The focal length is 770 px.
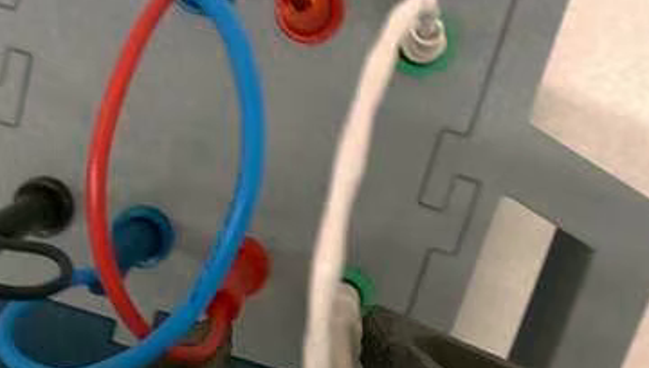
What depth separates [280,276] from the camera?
169 mm

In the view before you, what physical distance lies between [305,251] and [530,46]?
63 mm

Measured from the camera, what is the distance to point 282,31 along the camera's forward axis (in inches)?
6.30

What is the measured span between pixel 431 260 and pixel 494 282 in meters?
0.087

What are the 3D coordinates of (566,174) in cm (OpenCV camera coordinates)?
(4.9, -0.2, 16.2)

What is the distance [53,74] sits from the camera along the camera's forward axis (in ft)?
0.540

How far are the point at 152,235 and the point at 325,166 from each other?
0.134 feet

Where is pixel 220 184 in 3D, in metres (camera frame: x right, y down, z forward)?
(-0.023, 0.000, 0.167)

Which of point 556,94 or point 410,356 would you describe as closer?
point 410,356

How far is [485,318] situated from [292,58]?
12.6 cm

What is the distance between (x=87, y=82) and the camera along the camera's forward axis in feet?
0.539

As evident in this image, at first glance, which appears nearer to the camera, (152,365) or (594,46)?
(152,365)

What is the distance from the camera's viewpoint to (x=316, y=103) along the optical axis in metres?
0.162

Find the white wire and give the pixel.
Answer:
(348, 152)

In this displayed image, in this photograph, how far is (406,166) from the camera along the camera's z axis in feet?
0.537

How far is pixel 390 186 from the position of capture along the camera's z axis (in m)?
0.164

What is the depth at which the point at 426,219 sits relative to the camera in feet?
0.543

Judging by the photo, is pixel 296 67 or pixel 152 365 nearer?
pixel 152 365
